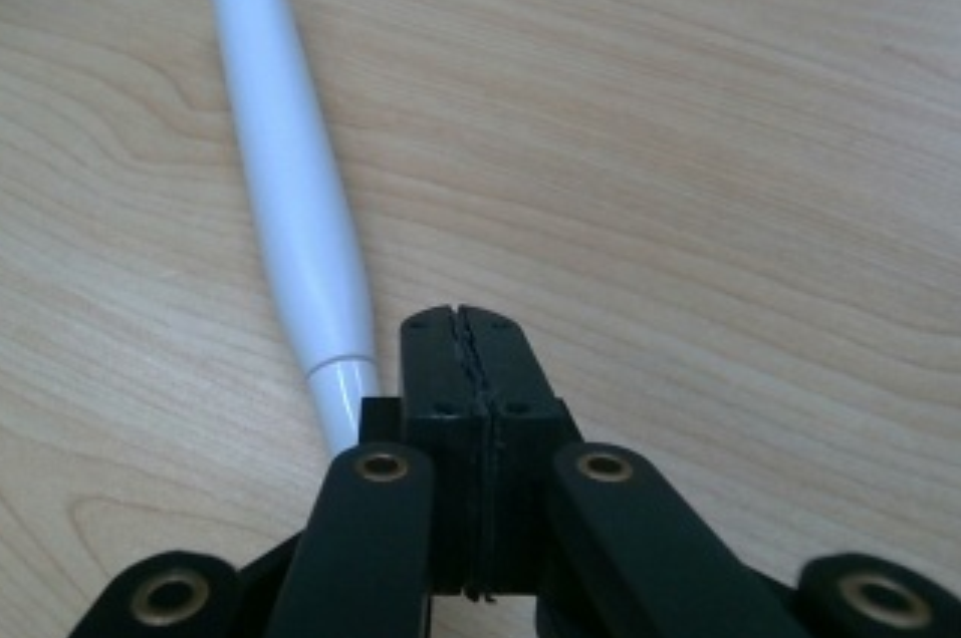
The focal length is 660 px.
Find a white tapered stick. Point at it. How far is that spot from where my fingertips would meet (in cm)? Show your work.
Where the fingertips would meet: at (451, 356), depth: about 11.2 cm
White tapered stick: at (290, 185), depth: about 17.0 cm
Ahead = object depth - fingertip depth = 17.0 - 11.2 = 5.8 cm
Right of the fingertips: about -3.7 cm
Down from the fingertips: about -4.1 cm
Distance = sqrt(ahead^2 + right^2 + down^2) = sqrt(5.8^2 + (-3.7)^2 + (-4.1)^2) = 8.0 cm
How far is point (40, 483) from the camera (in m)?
0.15
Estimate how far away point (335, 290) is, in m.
0.16
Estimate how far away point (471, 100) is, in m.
0.20
